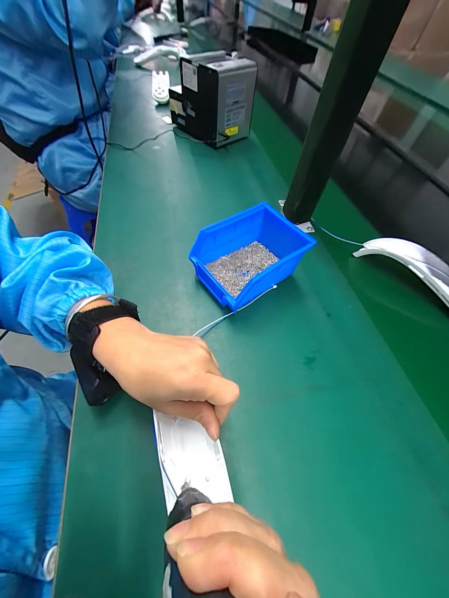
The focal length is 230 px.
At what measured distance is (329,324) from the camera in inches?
12.84

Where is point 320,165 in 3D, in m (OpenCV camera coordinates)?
(0.155, -0.216, 0.371)

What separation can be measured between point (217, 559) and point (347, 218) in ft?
2.37

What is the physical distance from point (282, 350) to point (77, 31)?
0.66m

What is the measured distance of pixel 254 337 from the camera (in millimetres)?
308

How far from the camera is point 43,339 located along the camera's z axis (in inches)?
9.20

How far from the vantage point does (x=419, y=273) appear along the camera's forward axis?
34.9 cm

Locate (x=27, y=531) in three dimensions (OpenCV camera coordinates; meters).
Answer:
(-0.151, 0.178, 0.175)

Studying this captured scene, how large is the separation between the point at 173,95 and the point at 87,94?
228 mm

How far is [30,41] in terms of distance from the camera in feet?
1.50

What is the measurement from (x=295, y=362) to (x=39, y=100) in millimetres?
837

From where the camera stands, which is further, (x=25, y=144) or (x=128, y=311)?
(x=25, y=144)

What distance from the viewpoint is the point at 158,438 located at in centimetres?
19.8

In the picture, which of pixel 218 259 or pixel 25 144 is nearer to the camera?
pixel 218 259

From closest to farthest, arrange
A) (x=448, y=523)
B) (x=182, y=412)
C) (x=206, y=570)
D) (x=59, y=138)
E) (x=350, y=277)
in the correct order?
(x=206, y=570)
(x=182, y=412)
(x=448, y=523)
(x=350, y=277)
(x=59, y=138)

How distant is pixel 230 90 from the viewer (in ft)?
1.69

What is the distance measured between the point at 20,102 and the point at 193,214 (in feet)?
1.79

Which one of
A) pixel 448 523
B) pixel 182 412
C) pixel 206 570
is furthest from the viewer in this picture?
pixel 448 523

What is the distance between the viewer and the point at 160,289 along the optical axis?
0.34 m

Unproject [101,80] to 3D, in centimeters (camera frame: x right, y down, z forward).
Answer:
(-37.2, -66.3, 69.5)

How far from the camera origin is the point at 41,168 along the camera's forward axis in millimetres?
711

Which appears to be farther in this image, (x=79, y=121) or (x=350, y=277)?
(x=79, y=121)

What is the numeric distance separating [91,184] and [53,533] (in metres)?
0.82
